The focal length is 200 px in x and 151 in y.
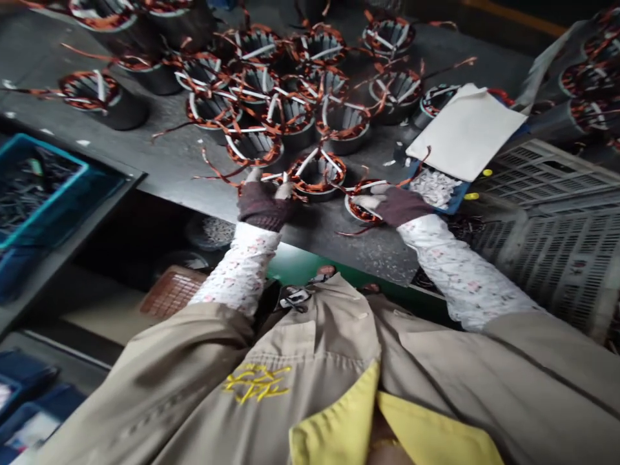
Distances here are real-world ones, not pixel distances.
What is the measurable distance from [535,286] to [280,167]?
1025 millimetres

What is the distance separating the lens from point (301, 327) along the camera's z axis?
245mm

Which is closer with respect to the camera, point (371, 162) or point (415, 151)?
point (415, 151)

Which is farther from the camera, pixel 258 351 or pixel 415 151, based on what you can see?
pixel 415 151

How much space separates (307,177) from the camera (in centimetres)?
52.8

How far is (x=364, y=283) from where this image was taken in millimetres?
1191

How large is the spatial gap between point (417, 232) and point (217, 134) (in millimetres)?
589

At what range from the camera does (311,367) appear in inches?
7.26

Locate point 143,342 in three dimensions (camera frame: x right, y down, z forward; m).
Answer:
(-0.167, 0.147, 0.212)

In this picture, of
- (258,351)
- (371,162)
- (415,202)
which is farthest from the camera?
(371,162)

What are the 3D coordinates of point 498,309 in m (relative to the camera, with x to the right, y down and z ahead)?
(0.237, 0.129, 0.241)

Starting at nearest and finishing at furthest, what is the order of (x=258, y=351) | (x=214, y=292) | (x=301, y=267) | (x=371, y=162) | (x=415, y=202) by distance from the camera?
(x=258, y=351) < (x=214, y=292) < (x=415, y=202) < (x=371, y=162) < (x=301, y=267)

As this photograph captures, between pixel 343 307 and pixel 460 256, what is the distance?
0.208 metres

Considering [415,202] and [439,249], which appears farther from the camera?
[415,202]

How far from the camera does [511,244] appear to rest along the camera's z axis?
32.54 inches

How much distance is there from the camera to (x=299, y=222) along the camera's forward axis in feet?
1.732

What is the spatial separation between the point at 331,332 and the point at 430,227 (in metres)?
0.238

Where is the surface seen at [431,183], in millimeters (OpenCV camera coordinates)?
(312, -167, 502)

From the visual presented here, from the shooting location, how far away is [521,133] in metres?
0.555

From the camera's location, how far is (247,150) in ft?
1.778

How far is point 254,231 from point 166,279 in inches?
28.16

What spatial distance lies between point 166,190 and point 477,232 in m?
1.354

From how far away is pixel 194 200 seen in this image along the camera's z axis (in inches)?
21.54
